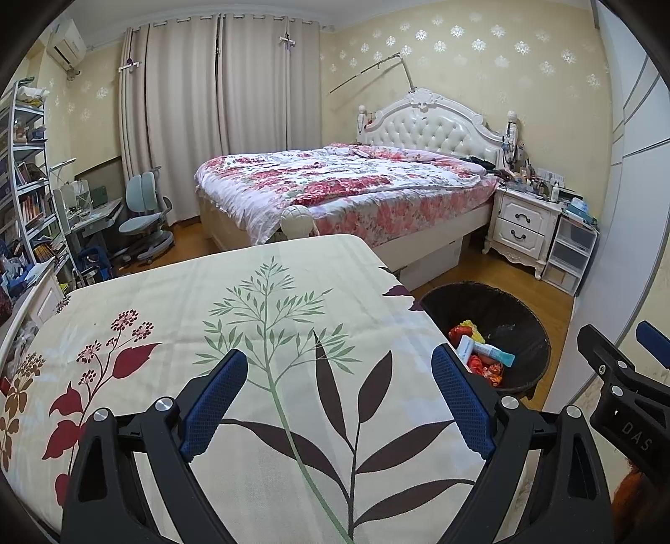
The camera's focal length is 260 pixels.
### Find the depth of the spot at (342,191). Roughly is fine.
Around 87 cm.

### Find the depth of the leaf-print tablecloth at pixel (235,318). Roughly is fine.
Around 32 cm.

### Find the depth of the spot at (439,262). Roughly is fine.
Around 148 cm.

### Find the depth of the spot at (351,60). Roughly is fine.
Around 241 cm.

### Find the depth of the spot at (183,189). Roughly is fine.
Around 236 cm.

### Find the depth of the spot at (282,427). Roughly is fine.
Around 20 cm.

